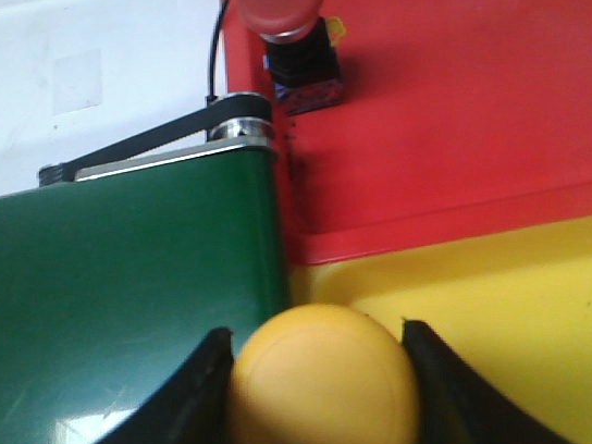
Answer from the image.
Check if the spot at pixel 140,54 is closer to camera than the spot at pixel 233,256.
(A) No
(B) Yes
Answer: (A)
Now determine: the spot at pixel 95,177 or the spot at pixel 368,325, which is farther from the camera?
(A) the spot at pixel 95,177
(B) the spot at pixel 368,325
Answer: (A)
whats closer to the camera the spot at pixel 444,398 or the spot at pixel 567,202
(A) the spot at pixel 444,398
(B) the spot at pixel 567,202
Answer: (A)
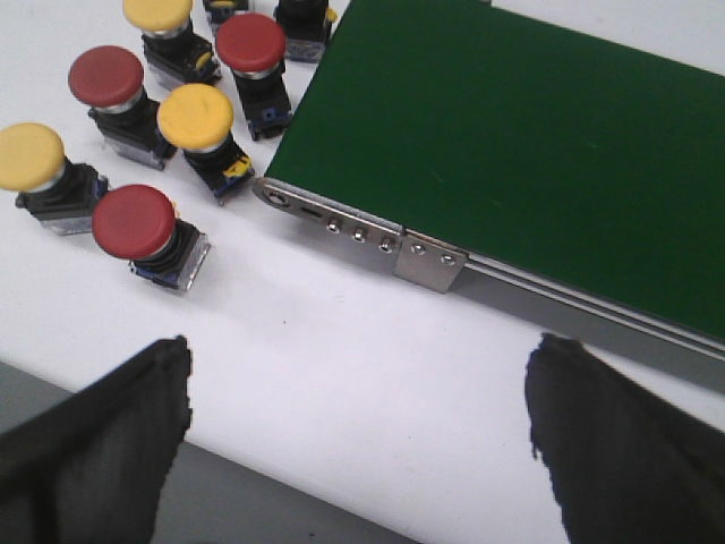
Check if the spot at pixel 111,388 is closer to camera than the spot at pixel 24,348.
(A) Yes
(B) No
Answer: (A)
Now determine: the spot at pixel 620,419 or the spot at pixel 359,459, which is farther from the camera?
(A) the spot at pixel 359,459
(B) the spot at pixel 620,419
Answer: (A)
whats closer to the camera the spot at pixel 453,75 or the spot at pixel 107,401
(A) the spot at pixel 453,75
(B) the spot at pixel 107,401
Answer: (B)
